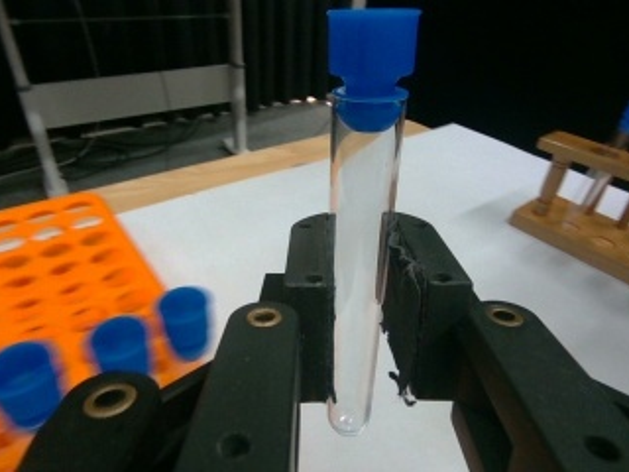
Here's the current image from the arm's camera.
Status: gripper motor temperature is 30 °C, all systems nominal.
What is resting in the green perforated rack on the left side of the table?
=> The rack is orange; it holds blue caps.
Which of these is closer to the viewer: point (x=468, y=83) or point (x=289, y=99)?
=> Point (x=468, y=83).
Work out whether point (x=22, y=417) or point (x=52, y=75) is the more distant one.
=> Point (x=52, y=75).
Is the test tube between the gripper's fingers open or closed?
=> The test tube is closed with a stopper.
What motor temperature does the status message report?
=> 30 °C
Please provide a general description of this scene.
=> A black gripper holds a clear test tube with a blue stopper above a white tabletop. An orange rack with blue caps is on the left, and a wooden rack stands on the right. Dark curtains and a metal frame are visible in the background.
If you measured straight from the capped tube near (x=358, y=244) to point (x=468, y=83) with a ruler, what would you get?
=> Roughly 1.30 meters.
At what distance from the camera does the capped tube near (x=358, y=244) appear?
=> Roughly 0.08 meters.
